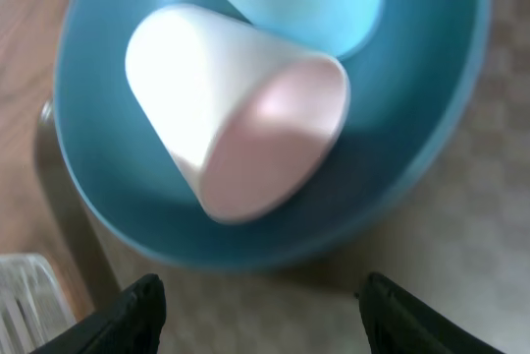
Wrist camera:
(1) Please say distance from gripper finger tip until the light-blue bowl at (x=412, y=69). Answer in centimeters. Leave out the unit.
Solution: 11.1
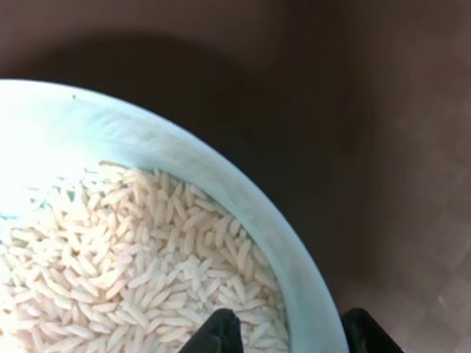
(2) Please say distance from gripper finger tip until the white rice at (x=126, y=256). Answer in centimeters. Leave out the unit.
Solution: 4.1
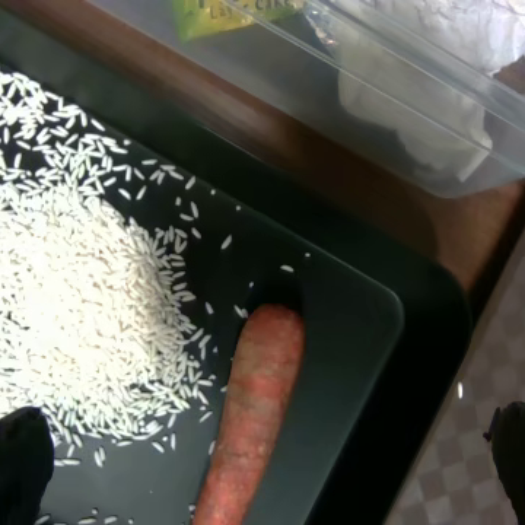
(3) Please say distance from gripper finger tip until the black tray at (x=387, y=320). Answer in centimeters. Leave out the unit.
Solution: 14.0
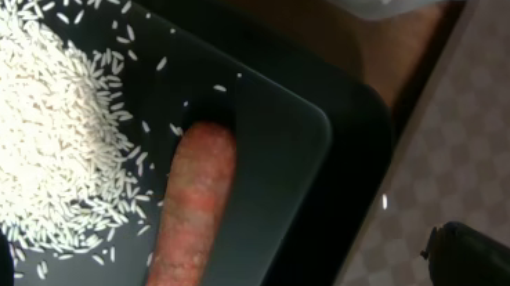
(4) Please say distance from gripper finger tip until the black tray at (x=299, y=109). Answer in centimeters. Leave out the unit.
Solution: 13.6
